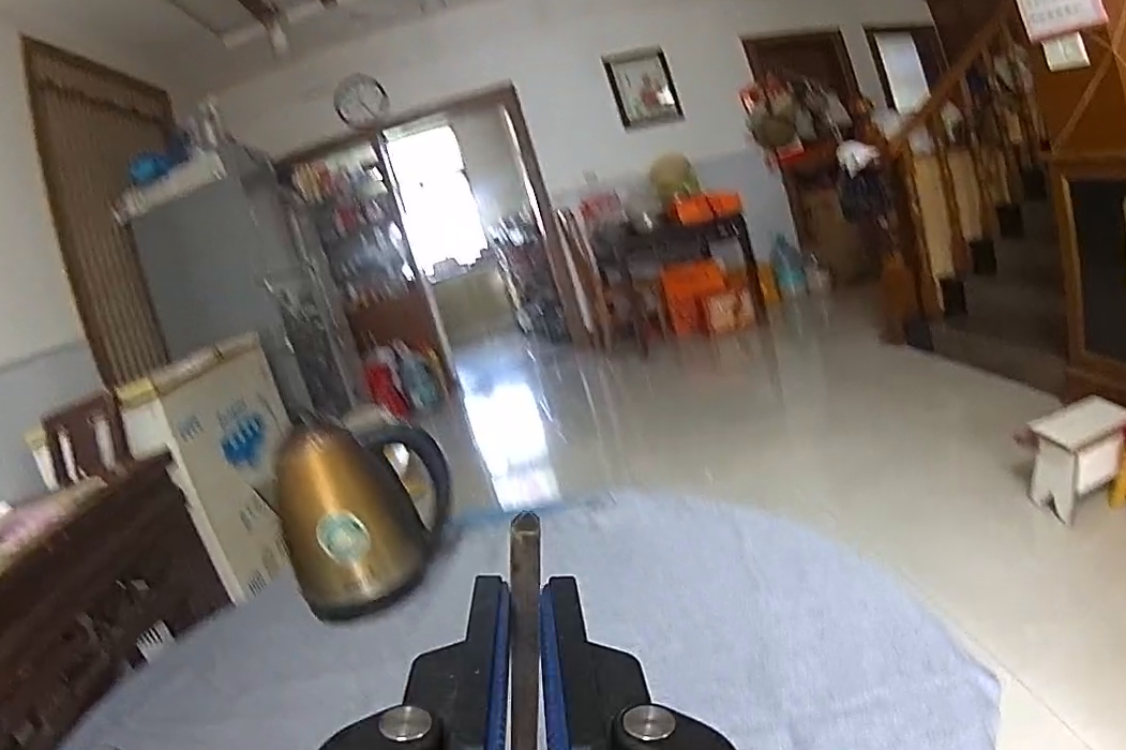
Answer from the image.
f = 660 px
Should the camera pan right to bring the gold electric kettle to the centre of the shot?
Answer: no
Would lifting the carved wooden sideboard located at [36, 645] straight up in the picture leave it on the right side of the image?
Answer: no
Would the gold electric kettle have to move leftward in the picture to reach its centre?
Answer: no
